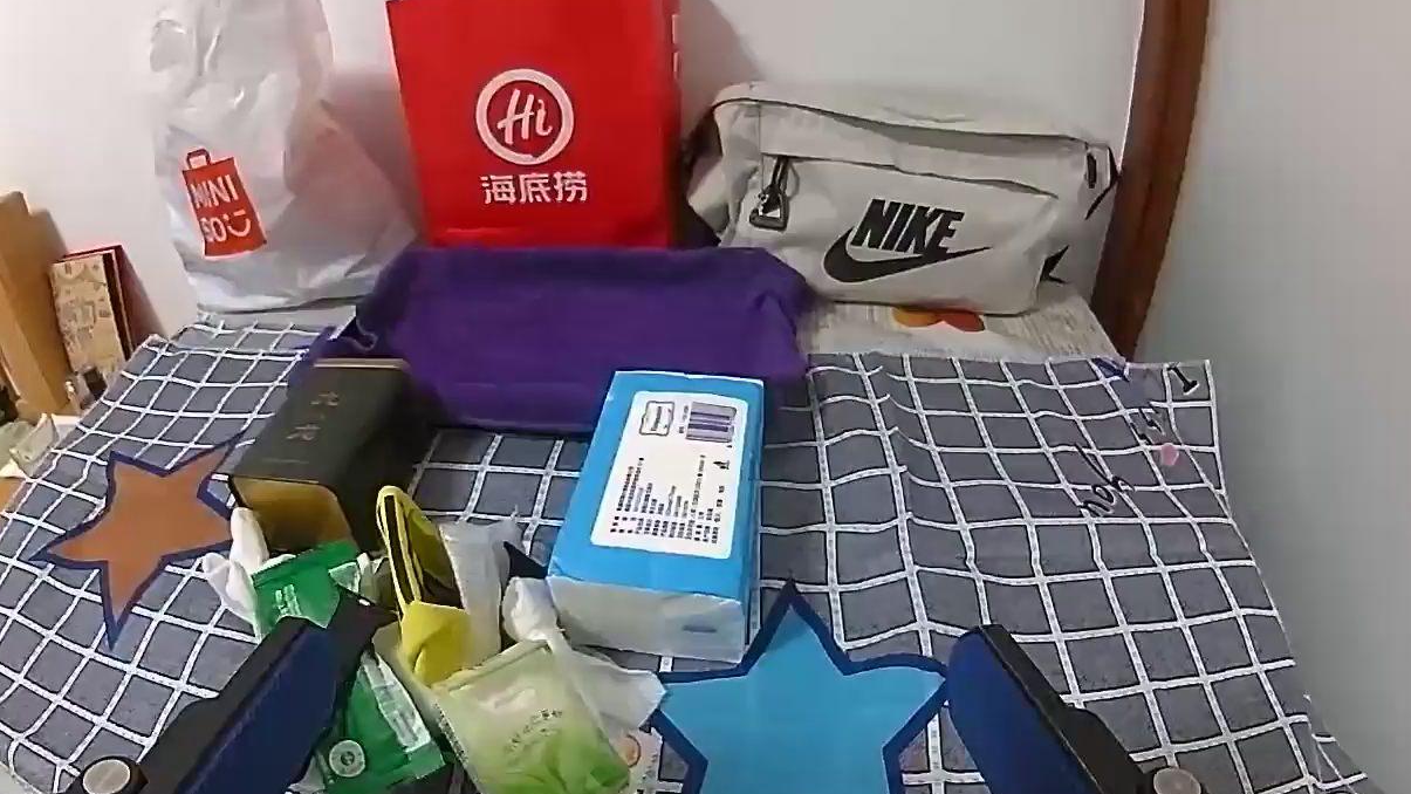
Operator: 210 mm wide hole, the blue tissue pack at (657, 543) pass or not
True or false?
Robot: True.
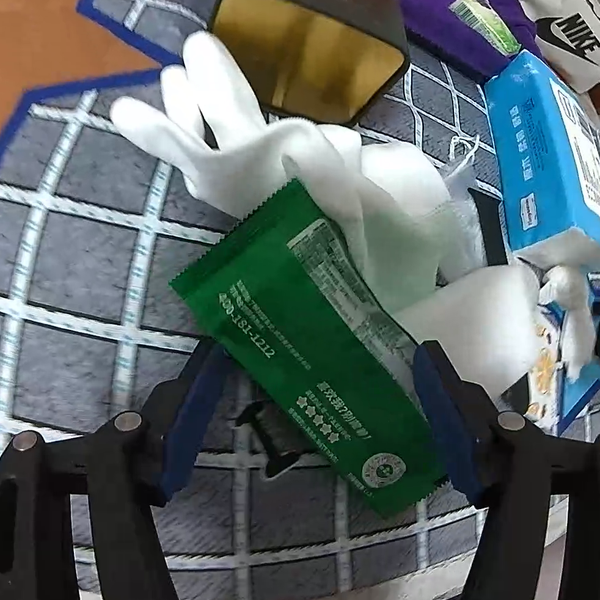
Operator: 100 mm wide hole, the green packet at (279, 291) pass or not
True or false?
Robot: True.
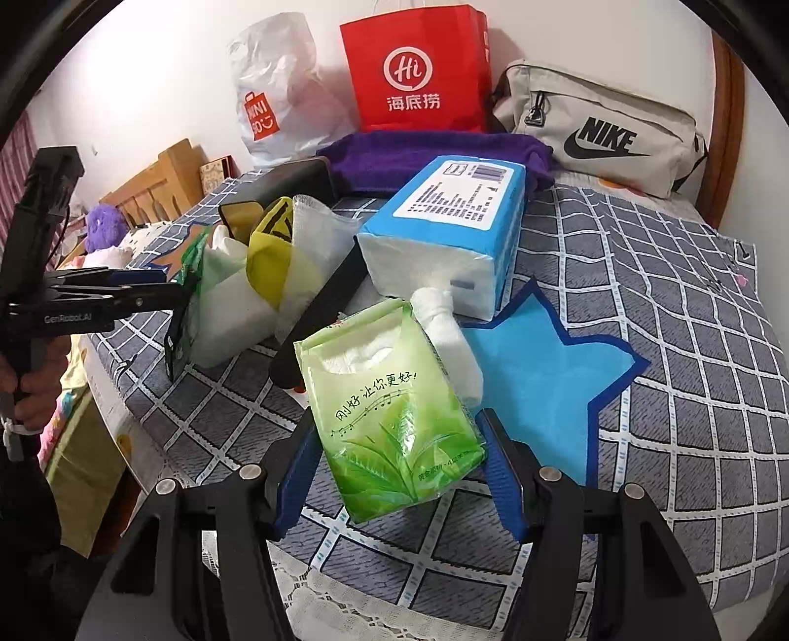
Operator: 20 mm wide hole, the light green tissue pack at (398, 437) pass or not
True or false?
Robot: False.
